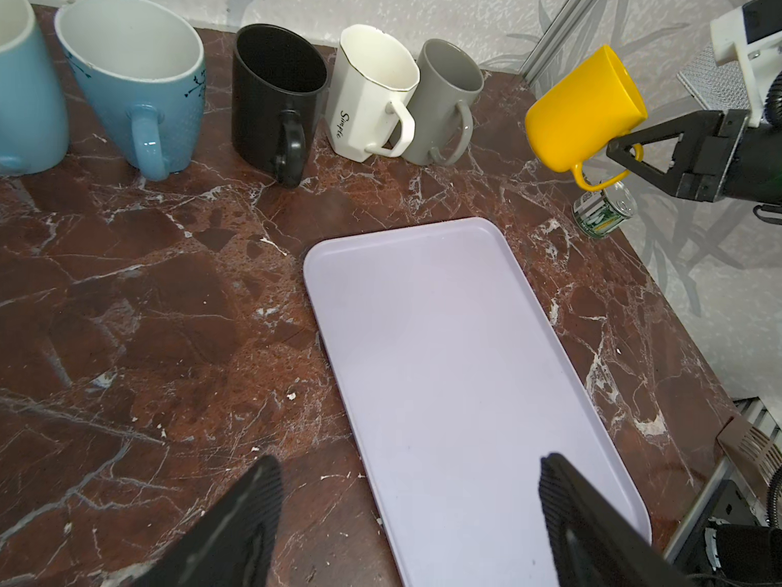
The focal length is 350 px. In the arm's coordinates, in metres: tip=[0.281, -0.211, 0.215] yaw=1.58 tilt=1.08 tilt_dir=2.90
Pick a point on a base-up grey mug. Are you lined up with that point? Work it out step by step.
Base-up grey mug: at (449, 87)
Spot straight below the gripper: (290, 498)
Offset right in the picture ~ 0.088 m
Offset up in the picture ~ 0.353 m
Picture right, in the arm's axes = (cos(yaw), sin(yaw)) = (cos(1.58), sin(1.58)) = (-0.009, 1.000)
Picture up, in the arm's axes = (-sin(yaw), cos(yaw)) = (-1.000, -0.009)
Move = offset right * picture right + offset up * picture up = 0.088 * (-0.009, 1.000) + 0.353 * (-1.000, -0.009) = (-0.354, 0.085) m
Goal = tip + move = (0.281, -0.211) + (-0.354, 0.085) = (-0.073, -0.126) m
Distance to move = sqrt((-0.354)**2 + 0.085**2) = 0.364 m
Lined up (within 0.02 m)? 0.364 >= 0.02, so no
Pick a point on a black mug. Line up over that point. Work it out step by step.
Black mug: at (264, 60)
Spot straight below the gripper: (290, 498)
Offset right in the picture ~ -0.093 m
Offset up in the picture ~ 0.333 m
Picture right, in the arm's axes = (cos(yaw), sin(yaw)) = (cos(1.58), sin(1.58)) = (-0.009, 1.000)
Picture up, in the arm's axes = (-sin(yaw), cos(yaw)) = (-1.000, -0.009)
Move = offset right * picture right + offset up * picture up = -0.093 * (-0.009, 1.000) + 0.333 * (-1.000, -0.009) = (-0.332, -0.096) m
Goal = tip + move = (0.281, -0.211) + (-0.332, -0.096) = (-0.051, -0.307) m
Distance to move = sqrt((-0.332)**2 + (-0.096)**2) = 0.346 m
Lined up before the move (within 0.02 m)? 0.346 >= 0.02, so no
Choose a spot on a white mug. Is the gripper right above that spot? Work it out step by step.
White mug: at (374, 100)
Spot straight below the gripper: (290, 498)
Offset right in the picture ~ 0.011 m
Offset up in the picture ~ 0.307 m
Picture right, in the arm's axes = (cos(yaw), sin(yaw)) = (cos(1.58), sin(1.58)) = (-0.009, 1.000)
Picture up, in the arm's axes = (-sin(yaw), cos(yaw)) = (-1.000, -0.009)
Move = offset right * picture right + offset up * picture up = 0.011 * (-0.009, 1.000) + 0.307 * (-1.000, -0.009) = (-0.307, 0.008) m
Goal = tip + move = (0.281, -0.211) + (-0.307, 0.008) = (-0.026, -0.203) m
Distance to move = sqrt((-0.307)**2 + 0.008**2) = 0.307 m
Lined up (within 0.02 m)? 0.307 >= 0.02, so no
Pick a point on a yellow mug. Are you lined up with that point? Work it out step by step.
Yellow mug: at (590, 108)
Spot straight below the gripper: (290, 498)
Offset right in the picture ~ 0.203 m
Offset up in the picture ~ 0.298 m
Picture right, in the arm's axes = (cos(yaw), sin(yaw)) = (cos(1.58), sin(1.58)) = (-0.009, 1.000)
Picture up, in the arm's axes = (-sin(yaw), cos(yaw)) = (-1.000, -0.009)
Move = offset right * picture right + offset up * picture up = 0.203 * (-0.009, 1.000) + 0.298 * (-1.000, -0.009) = (-0.300, 0.200) m
Goal = tip + move = (0.281, -0.211) + (-0.300, 0.200) = (-0.019, -0.011) m
Distance to move = sqrt((-0.300)**2 + 0.200**2) = 0.361 m
Lined up (within 0.02 m)? 0.361 >= 0.02, so no
